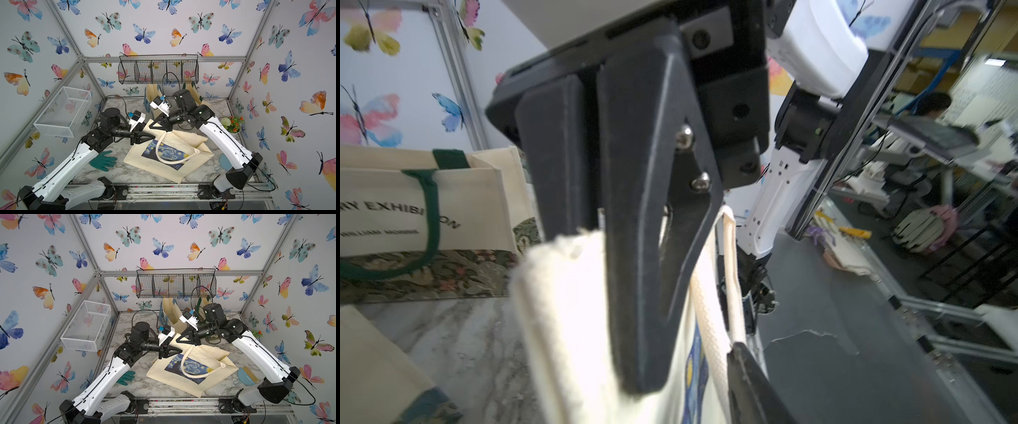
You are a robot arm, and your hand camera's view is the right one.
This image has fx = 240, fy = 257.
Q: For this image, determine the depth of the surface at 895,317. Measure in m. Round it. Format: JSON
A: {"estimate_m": 0.63}
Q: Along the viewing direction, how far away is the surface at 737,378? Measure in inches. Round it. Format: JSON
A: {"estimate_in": 3}
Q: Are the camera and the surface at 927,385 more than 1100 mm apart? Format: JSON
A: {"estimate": false}
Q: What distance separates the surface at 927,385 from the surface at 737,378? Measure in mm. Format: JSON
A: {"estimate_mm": 720}
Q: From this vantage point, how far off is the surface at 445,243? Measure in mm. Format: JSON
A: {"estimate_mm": 368}
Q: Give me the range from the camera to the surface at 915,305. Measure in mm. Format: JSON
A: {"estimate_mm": 649}
